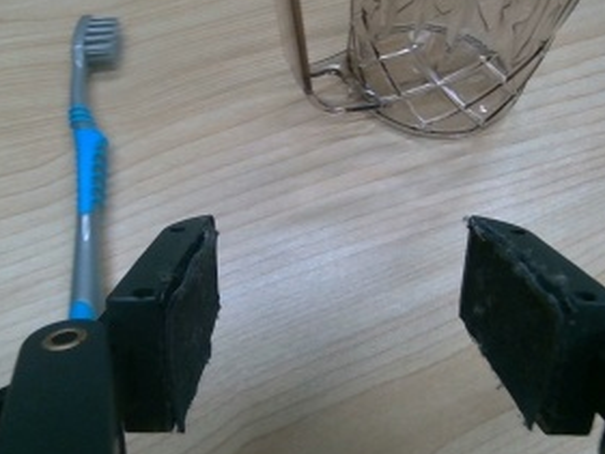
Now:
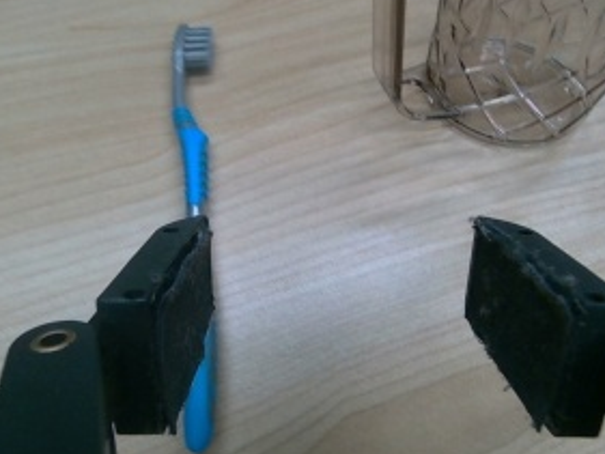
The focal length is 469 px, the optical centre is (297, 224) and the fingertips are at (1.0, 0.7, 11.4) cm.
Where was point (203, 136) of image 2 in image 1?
[101, 138]
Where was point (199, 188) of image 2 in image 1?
[91, 195]
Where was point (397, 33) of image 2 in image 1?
[295, 24]
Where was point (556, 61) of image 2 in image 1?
[472, 46]
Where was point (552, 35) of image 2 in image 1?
[466, 20]
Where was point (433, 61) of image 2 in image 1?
[352, 50]
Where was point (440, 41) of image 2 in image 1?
[355, 30]
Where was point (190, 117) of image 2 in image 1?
[89, 117]
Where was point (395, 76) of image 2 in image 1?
[301, 68]
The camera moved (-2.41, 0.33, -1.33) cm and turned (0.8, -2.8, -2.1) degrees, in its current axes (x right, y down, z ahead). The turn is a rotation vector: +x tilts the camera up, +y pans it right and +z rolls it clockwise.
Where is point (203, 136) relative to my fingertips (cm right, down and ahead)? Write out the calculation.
In image 1: (101, 138)
Lens distortion: small
With the camera's turn undone = (101, 138) rotated by (-0.8, 2.8, 2.1) degrees = (131, 140)
Disparity in x = 131 − 203 = -72 px
Pixels from centre = 131 − 297 = -166 px
Depth = (focal length × move right − pixels from centre × move ahead) / disparity = (469 × (-2.41) − (-166) × (-1.33)) / (-72) = (-1130.29 − 220.78) / (-72) = -1351.07 / (-72) = 18.8 cm
Right of the camera = (x − centre x) × depth / focal length = (203 − 297) × 18.8 / 469 = -3.8 cm
Down from the camera = (y − centre y) × depth / focal length = (136 − 224) × 18.8 / 469 = -3.5 cm
Offset = (right, down, depth) − fingertips = (-3.8, -3.5, 18.8) − (1.0, 0.7, 11.4) = (-4.8, -4.2, 7.4) cm
Between the fingers? no
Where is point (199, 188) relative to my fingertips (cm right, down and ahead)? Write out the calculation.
In image 1: (91, 195)
Lens distortion: small
With the camera's turn undone = (91, 195) rotated by (-0.8, 2.8, 2.1) degrees = (119, 195)
Disparity in x = 119 − 199 = -80 px
Pixels from centre = 119 − 297 = -178 px
Depth = (focal length × move right − pixels from centre × move ahead) / disparity = (469 × (-2.41) − (-178) × (-1.33)) / (-80) = (-1130.29 − 236.74) / (-80) = -1367.03 / (-80) = 17.1 cm
Right of the camera = (x − centre x) × depth / focal length = (199 − 297) × 17.1 / 469 = -3.6 cm
Down from the camera = (y − centre y) × depth / focal length = (188 − 224) × 17.1 / 469 = -1.3 cm
Offset = (right, down, depth) − fingertips = (-3.6, -1.3, 17.1) − (1.0, 0.7, 11.4) = (-4.6, -2.0, 5.7) cm
Between the fingers? no
